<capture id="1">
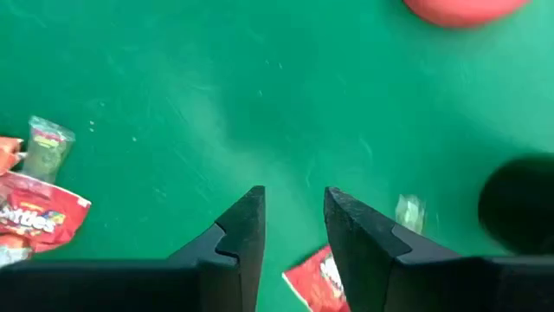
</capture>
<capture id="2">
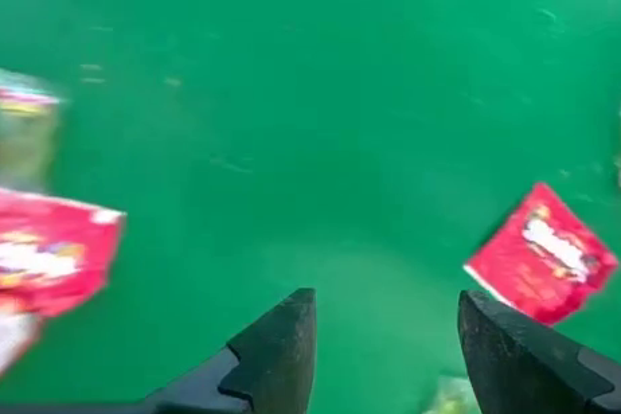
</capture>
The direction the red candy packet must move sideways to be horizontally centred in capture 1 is right.
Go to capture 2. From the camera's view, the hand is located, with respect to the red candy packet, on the left.
